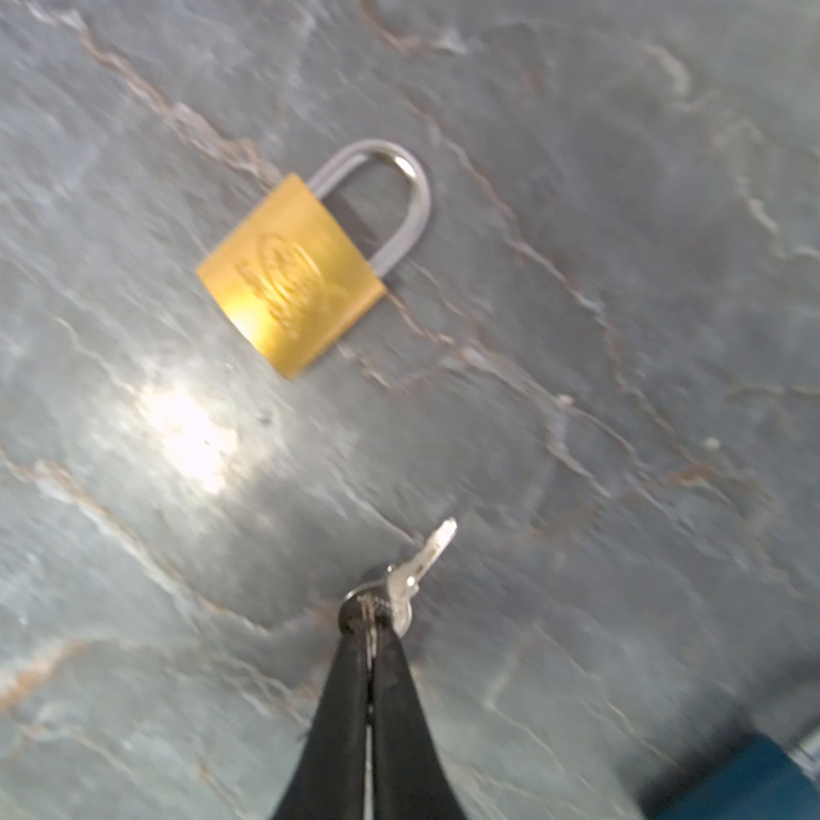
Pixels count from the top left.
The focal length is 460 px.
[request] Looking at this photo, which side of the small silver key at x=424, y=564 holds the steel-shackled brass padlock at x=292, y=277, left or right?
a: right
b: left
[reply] b
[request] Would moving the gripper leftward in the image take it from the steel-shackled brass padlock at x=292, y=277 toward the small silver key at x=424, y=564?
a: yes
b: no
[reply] b
